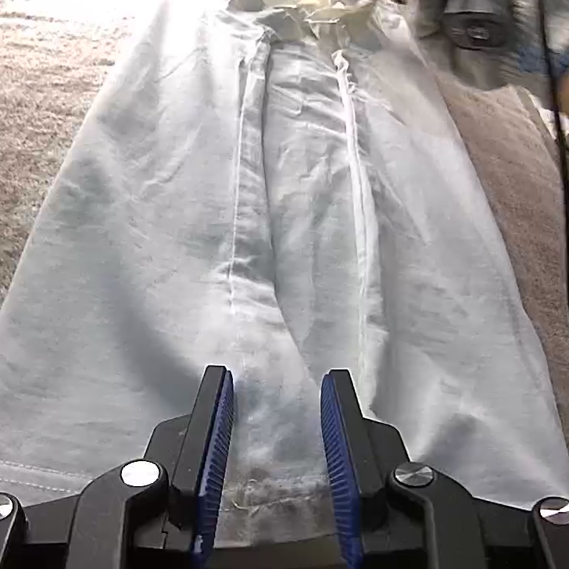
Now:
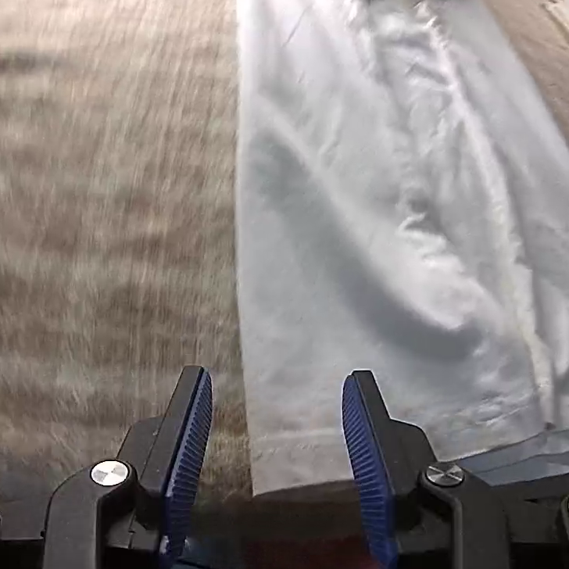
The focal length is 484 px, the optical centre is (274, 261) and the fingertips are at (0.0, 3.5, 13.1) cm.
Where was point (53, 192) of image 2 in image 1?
out of view
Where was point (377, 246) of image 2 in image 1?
[171, 285]
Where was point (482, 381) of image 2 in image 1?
[251, 455]
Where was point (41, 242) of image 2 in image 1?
out of view
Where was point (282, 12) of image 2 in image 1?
[170, 51]
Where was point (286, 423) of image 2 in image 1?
out of view
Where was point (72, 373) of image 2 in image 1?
out of view
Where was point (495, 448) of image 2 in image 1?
[258, 543]
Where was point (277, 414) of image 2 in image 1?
out of view
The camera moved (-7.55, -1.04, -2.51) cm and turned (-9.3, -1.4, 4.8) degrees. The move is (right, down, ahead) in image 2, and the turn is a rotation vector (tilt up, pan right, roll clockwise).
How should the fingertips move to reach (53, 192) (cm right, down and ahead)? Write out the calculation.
In image 1: out of view, so can't triangulate
Depth by eye ≈ 18.0 cm
Right of the camera ≈ -9.0 cm
Down from the camera ≈ -2.8 cm
From the fingertips = (right, down, depth) − fingertips = (-9.0, -2.8, 18.0) − (0.0, 3.5, 13.1) = (-9.0, -6.3, 4.9) cm
Would closing now pinch that exact spot? no
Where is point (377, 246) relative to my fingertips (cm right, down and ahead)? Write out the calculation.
In image 1: (171, 285)
Lens distortion: small
With the camera's turn undone = (171, 285) rotated by (9.3, 1.4, -4.8) degrees = (182, 214)
Shift in x = 182 − 377 = -195 px
Pixels from centre = 182 − 274 = -92 px
Depth = (focal length × move right − pixels from centre × move ahead) / shift = (484 × (-7.55) − (-92) × (-2.51)) / (-195) = (-3654.2 − 230.92) / (-195) = -3885.12 / (-195) = 19.9 cm
Right of the camera = (x − centre x) × depth / focal length = (377 − 274) × 19.9 / 484 = 4.2 cm
Down from the camera = (y − centre y) × depth / focal length = (246 − 261) × 19.9 / 484 = -0.6 cm
From the fingertips = (right, down, depth) − fingertips = (4.2, -0.6, 19.9) − (0.0, 3.5, 13.1) = (4.2, -4.1, 6.8) cm
Would closing now pinch that exact spot? no
